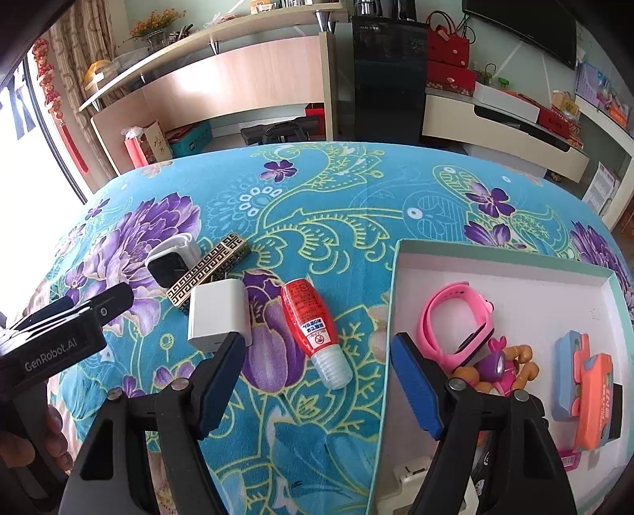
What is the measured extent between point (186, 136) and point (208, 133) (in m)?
0.247

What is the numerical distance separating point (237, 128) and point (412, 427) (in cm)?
177.0

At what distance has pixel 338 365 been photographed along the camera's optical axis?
131mm

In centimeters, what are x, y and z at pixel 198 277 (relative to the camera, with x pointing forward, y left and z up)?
(17.7, 9.3, -0.4)

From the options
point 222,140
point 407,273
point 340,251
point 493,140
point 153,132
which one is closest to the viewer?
point 407,273

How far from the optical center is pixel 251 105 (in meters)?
1.100

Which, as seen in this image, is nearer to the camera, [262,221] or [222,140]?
[262,221]

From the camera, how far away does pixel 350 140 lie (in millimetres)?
1222

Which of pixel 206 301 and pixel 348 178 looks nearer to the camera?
pixel 206 301

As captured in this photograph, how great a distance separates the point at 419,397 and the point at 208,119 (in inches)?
72.42

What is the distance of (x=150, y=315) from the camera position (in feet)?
0.570

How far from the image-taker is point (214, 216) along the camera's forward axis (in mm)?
234

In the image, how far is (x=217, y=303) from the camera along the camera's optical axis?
151 mm

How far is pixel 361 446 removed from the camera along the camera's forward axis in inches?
4.43

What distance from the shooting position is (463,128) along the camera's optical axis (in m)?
0.893

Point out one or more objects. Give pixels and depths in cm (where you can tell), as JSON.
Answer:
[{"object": "white watch", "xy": [170, 258], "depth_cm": 17.4}, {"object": "pink watch", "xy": [456, 317], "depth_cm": 14.9}, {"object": "red bottle", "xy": [311, 321], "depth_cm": 14.6}, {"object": "gold-and-black patterned bar", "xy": [210, 273], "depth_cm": 17.9}, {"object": "white charger", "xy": [218, 313], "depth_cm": 14.7}, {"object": "shallow white box", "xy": [396, 277]}]

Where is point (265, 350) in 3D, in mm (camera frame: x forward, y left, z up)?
(157, 34, -53)

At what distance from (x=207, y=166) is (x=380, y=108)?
3.164 ft
